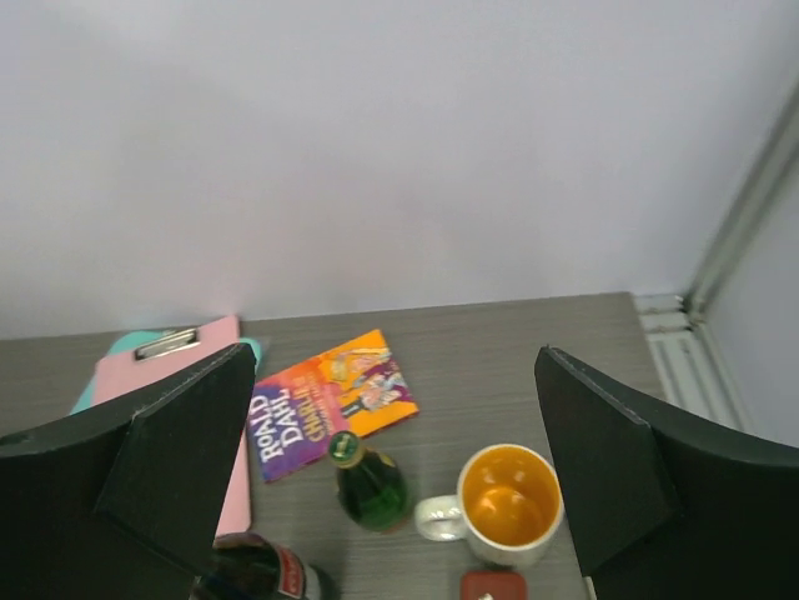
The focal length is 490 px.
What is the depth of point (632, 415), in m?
0.090
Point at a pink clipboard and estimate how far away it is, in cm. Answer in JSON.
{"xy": [126, 371], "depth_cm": 68.7}
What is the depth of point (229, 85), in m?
0.430
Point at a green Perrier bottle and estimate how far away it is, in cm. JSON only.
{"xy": [376, 499], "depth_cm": 43.8}
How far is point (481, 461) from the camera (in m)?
0.441
